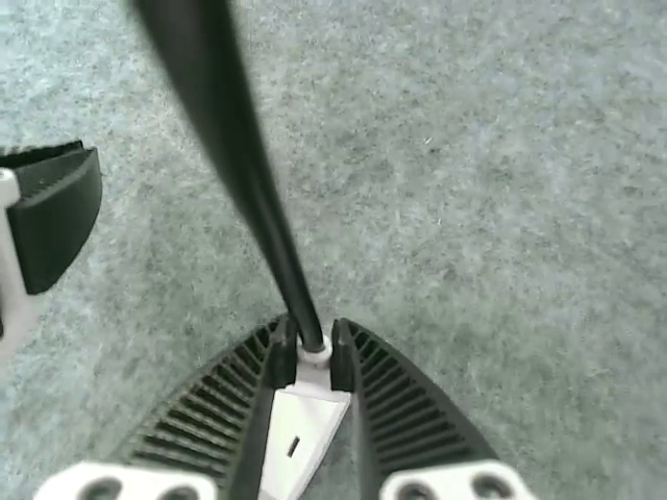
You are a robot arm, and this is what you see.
Compute the depth of the smooth white plug at pixel (303, 411) in camera coordinates. Roughly is fine. Answer: 17 cm
How much distance lies between the spot at (370, 180) and the spot at (422, 267), point to point? Roughly is fine. Answer: 4 cm
In this picture, how far from the camera is the spot at (604, 58)? Roughly is fine. Answer: 21 cm
